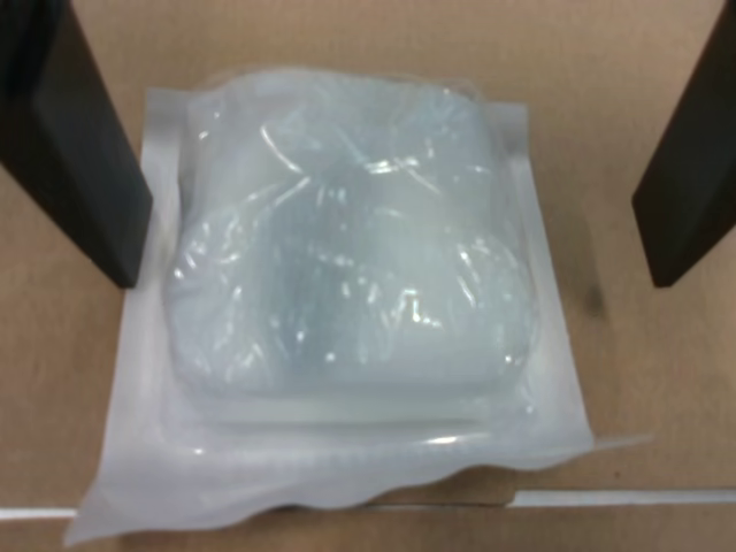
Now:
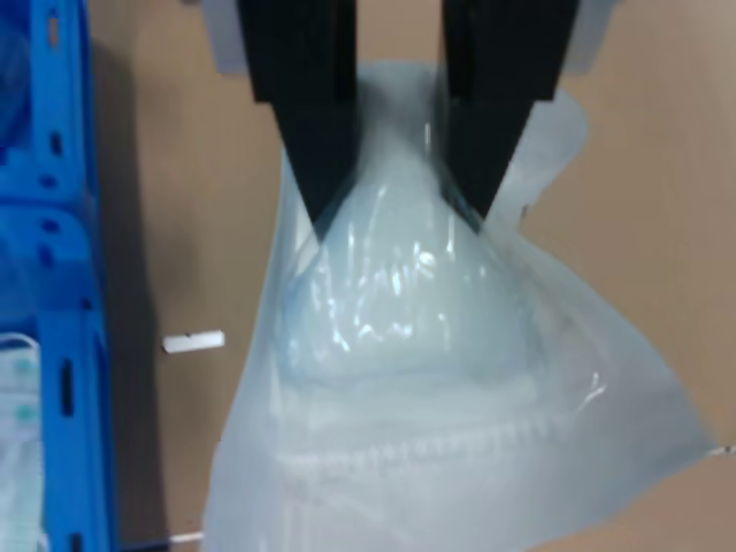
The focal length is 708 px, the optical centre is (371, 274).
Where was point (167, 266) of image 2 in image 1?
out of view
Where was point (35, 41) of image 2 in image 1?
out of view
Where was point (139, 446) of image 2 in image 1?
out of view
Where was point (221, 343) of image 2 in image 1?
out of view
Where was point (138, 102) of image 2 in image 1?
out of view
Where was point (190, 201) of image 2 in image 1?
out of view
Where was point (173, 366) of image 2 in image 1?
out of view
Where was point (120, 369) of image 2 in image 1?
out of view
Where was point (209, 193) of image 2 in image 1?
out of view
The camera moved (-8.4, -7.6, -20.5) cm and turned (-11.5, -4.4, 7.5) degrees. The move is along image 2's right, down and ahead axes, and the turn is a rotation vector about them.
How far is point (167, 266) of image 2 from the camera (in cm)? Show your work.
Match in image 1: out of view, so can't triangulate
Estimated depth ≈ 33.8 cm
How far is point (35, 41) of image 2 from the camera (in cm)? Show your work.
Match in image 1: out of view, so can't triangulate
Estimated depth ≈ 30.1 cm
